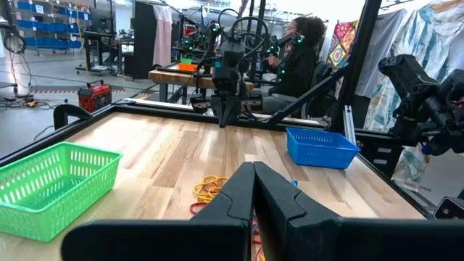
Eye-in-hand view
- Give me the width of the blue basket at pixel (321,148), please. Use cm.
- 16.0 centimeters
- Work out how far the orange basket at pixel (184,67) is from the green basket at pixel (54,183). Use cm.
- 177.2 centimeters
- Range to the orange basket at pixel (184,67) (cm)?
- 201.5 centimeters
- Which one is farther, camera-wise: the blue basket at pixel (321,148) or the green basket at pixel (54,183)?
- The blue basket
